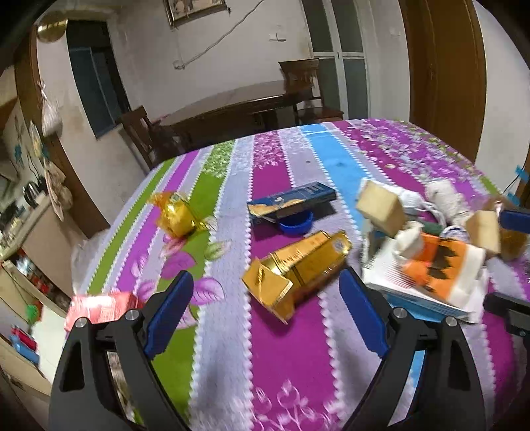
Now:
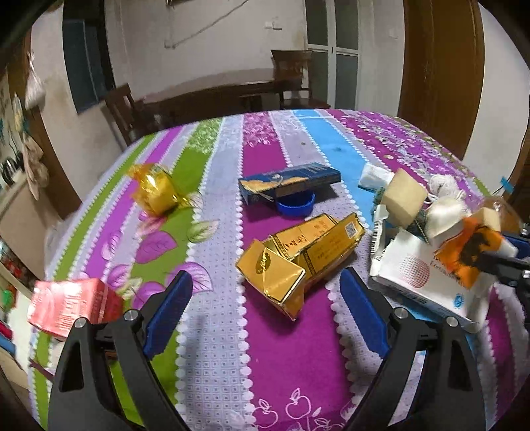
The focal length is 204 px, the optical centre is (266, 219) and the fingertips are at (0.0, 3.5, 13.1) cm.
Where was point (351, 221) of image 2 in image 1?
[339, 238]
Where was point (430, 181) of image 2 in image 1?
[427, 188]
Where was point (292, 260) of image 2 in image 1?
[283, 274]
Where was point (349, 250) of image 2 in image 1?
[338, 263]
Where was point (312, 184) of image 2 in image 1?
[310, 204]
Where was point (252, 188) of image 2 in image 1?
[256, 213]
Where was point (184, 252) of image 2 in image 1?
[202, 269]
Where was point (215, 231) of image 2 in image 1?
[228, 250]
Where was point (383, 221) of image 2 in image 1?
[369, 234]
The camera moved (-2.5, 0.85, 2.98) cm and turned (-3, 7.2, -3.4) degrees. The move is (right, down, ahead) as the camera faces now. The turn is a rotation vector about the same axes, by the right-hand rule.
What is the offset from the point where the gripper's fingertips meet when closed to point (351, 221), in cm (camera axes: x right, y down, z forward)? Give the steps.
In image 1: (339, 238)
Lens distortion: small
With the camera's turn undone = (339, 238) rotated by (3, -7.2, 3.4) degrees = (310, 230)
Shift in x = 310 - 351 = -41 px
Pixels from centre = 310 - 266 = 44 px
Depth = (focal length · move right - pixels from centre · move ahead) / shift = (204 · (-2.5) - 44 · 2.98) / (-41) = (-510 - 131.12) / (-41) = -641.12 / (-41) = 15.6 cm
Right of the camera ≈ 6.9 cm
Down from the camera ≈ 0.2 cm
From the fingertips = (right, down, depth) - fingertips = (6.9, 0.2, 15.6) - (0.0, 3.5, 13.1) = (6.9, -3.3, 2.5) cm
Between the fingers? no
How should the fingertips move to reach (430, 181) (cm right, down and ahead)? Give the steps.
In image 1: (427, 188)
Lens distortion: too large to triangulate
Depth ≈ 18.8 cm
Right of the camera ≈ 20.3 cm
Down from the camera ≈ -4.6 cm
From the fingertips = (right, down, depth) - fingertips = (20.3, -4.6, 18.8) - (0.0, 3.5, 13.1) = (20.3, -8.1, 5.7) cm
Between the fingers? no
